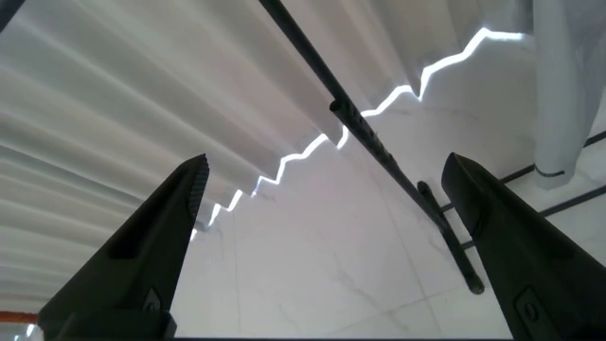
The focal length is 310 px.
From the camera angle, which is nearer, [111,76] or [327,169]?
[111,76]

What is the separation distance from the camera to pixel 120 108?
3.381 ft

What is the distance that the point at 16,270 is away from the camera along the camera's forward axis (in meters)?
1.55

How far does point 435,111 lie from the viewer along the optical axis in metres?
1.21

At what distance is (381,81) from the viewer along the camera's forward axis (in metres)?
1.25

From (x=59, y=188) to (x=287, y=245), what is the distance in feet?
3.14

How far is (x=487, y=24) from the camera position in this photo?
1155mm

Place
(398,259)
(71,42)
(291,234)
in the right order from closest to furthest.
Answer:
(71,42)
(398,259)
(291,234)

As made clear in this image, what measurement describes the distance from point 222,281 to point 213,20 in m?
1.10

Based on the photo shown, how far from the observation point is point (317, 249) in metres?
1.23

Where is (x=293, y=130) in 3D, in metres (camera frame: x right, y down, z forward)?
(-0.031, -0.180, 1.339)

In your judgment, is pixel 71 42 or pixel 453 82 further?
pixel 453 82

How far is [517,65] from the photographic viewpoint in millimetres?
1102

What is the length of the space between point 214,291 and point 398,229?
89.9 cm

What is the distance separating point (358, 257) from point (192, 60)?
0.88m

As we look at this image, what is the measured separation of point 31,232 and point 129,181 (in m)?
0.56

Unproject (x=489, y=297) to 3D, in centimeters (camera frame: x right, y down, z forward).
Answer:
(53.6, 35.9, 86.1)

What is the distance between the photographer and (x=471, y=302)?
0.88 m

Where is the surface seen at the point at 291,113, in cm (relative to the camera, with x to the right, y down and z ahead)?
(-3.7, -23.9, 125.7)

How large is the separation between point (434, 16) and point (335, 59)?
37.1 centimetres

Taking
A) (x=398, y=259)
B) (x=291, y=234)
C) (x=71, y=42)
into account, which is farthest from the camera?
(x=291, y=234)

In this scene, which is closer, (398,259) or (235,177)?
(398,259)

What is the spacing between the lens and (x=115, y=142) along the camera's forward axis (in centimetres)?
113.1
